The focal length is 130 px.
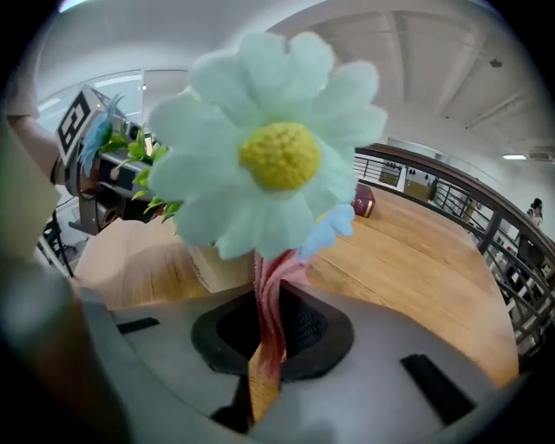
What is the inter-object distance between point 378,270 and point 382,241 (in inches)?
3.32

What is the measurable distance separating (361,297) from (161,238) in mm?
309

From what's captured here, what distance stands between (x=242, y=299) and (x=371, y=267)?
0.18 meters

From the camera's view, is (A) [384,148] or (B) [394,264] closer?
(B) [394,264]

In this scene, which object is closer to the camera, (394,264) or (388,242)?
(394,264)

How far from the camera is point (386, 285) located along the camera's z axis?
131 millimetres

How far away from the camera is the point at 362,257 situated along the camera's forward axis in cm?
17.5

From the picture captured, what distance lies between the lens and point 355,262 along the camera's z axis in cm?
16.9

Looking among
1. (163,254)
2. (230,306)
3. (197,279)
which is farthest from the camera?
(163,254)

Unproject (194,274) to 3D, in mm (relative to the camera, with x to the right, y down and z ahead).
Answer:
(-104, 69, 139)

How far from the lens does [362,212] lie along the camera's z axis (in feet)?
0.92

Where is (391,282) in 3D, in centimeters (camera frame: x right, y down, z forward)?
(15.1, 8.6, 13.4)

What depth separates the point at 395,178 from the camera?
12.472ft

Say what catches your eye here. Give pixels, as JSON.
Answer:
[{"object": "cloth", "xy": [270, 322]}]

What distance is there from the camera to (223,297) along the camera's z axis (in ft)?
0.23

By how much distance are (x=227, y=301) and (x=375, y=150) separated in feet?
2.74

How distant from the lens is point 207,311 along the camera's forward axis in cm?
5.6

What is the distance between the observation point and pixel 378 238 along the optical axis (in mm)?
219
